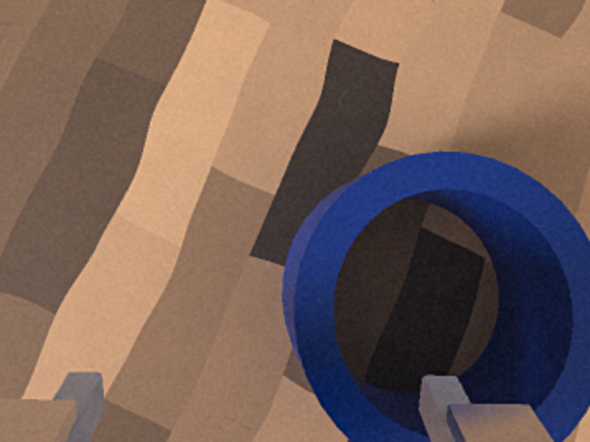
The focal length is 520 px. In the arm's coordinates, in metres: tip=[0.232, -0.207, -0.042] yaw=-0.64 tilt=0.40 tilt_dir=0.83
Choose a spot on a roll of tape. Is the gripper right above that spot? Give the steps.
Roll of tape: pixel (534, 297)
Where the gripper would land: (257, 349)
Error right in the picture ≈ 0.098 m
Error up in the picture ≈ 0.023 m
Picture right, in the arm's axes = (cos(yaw), sin(yaw)) = (cos(-0.64), sin(-0.64)) = (0.802, -0.597)
Picture up, in the arm's axes = (-sin(yaw), cos(yaw)) = (0.597, 0.802)
Move = error right × picture right + error up × picture up = 0.098 × (0.802, -0.597) + 0.023 × (0.597, 0.802) = (0.092, -0.040) m
New position = tip + move = (0.232, -0.207) + (0.092, -0.040) = (0.324, -0.247) m
Distance to move = √(0.092² + (-0.040)²) = 0.100 m
Lined up (within 0.02 m)? 0.100 ≥ 0.02, so no
